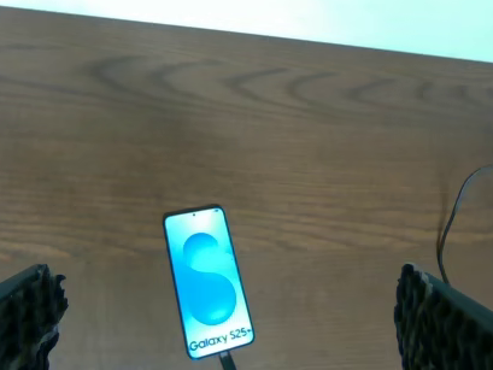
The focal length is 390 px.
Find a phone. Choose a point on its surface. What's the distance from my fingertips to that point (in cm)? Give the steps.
Where the fingertips would meet: pixel (229, 291), depth ~ 9.5 cm
Phone: pixel (218, 332), depth ~ 42.0 cm
Ahead = object depth - fingertip depth = 42.0 - 9.5 = 32.5 cm
Right of the fingertips ~ -1.5 cm
Down from the fingertips ~ 15.8 cm
Total distance = sqrt(ahead**2 + right**2 + down**2) = sqrt(32.5**2 + (-1.5)**2 + 15.8**2) = 36.2 cm
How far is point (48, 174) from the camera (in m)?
0.459
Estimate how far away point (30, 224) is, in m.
0.430
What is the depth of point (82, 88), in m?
0.520
